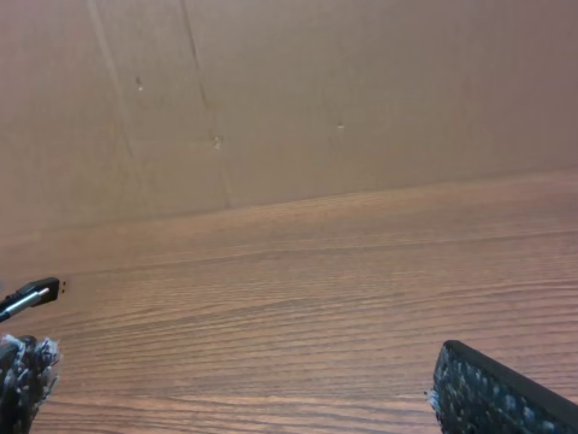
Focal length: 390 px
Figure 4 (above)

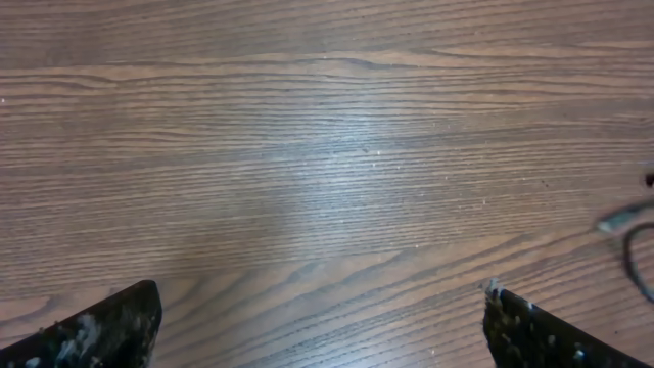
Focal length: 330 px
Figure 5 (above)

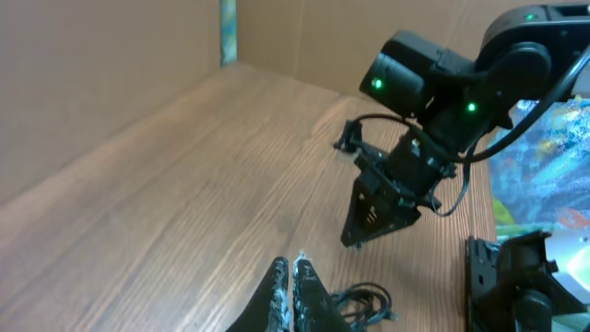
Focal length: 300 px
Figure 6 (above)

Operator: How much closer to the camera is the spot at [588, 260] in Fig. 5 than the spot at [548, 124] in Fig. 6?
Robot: 479 mm
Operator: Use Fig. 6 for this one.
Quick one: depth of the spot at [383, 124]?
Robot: Approx. 811 mm
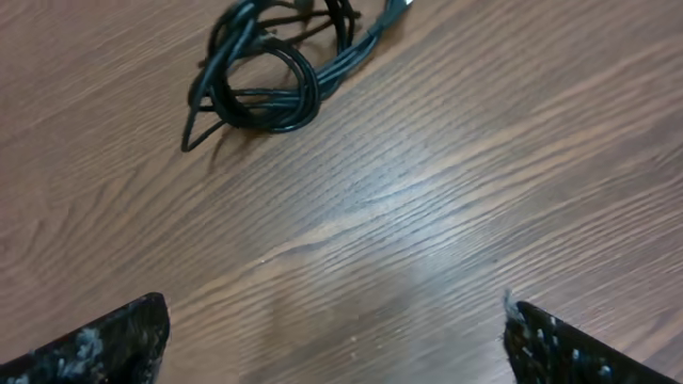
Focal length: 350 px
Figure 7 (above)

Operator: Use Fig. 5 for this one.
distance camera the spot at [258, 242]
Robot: Approx. 249 mm
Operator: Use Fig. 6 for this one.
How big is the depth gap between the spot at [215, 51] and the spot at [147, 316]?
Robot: Approx. 494 mm
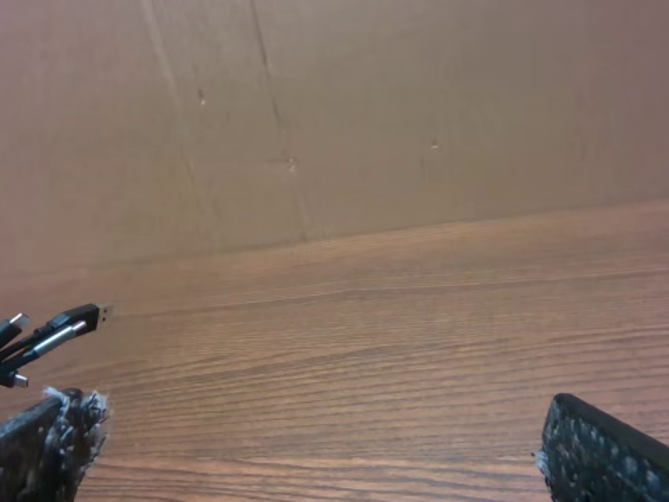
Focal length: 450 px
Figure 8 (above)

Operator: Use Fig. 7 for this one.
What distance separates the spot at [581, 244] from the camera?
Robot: Approx. 243 mm
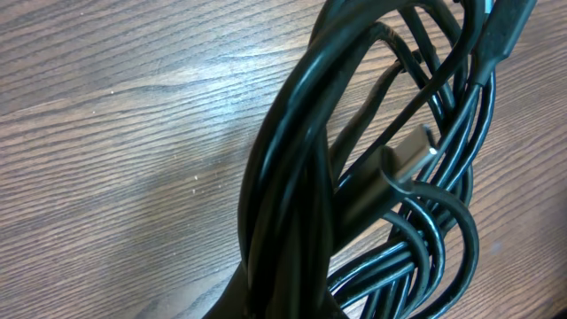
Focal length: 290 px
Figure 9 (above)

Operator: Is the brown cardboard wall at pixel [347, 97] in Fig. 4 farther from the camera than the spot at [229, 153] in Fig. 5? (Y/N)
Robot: Y
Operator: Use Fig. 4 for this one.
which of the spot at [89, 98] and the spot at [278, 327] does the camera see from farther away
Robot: The spot at [89, 98]
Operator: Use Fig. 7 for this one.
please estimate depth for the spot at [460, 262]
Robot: Approx. 250 mm
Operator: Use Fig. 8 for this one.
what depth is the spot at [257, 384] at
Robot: Approx. 398 mm
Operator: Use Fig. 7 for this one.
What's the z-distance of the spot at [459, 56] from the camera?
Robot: Approx. 282 mm
